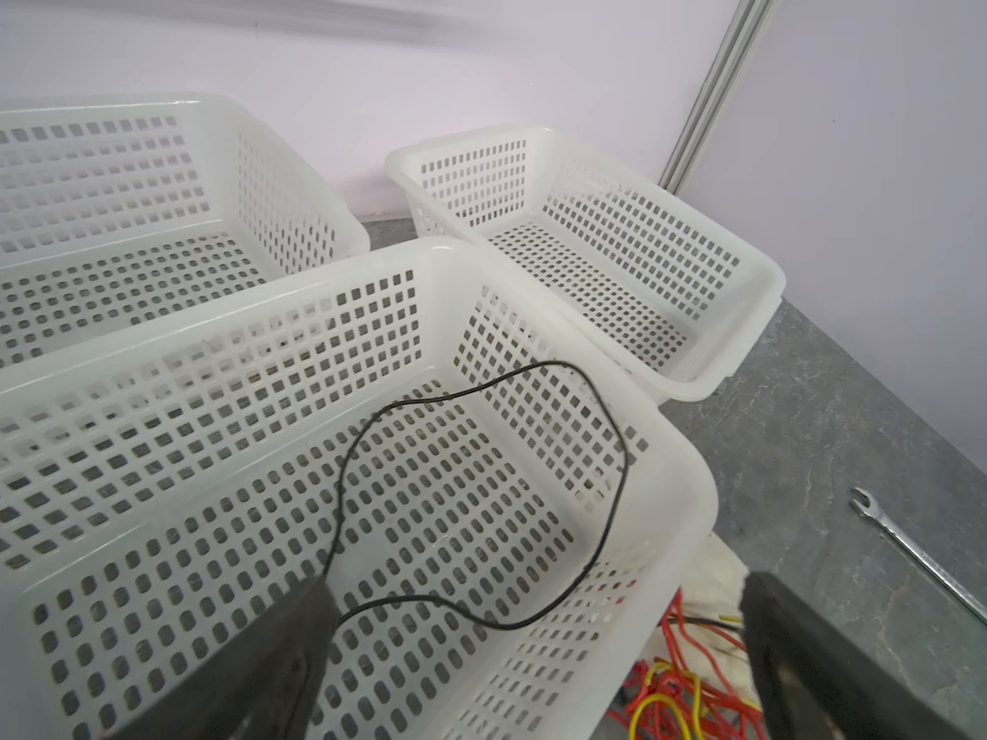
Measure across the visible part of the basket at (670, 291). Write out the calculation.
Actual size ≈ 35.2 cm
Opposite edges: (441, 138), (746, 353)
Apparent size = sqrt((746 - 441)^2 + (353 - 138)^2) = 373 px
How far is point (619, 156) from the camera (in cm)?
69.1
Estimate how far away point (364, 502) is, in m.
0.284
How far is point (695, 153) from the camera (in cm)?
72.9
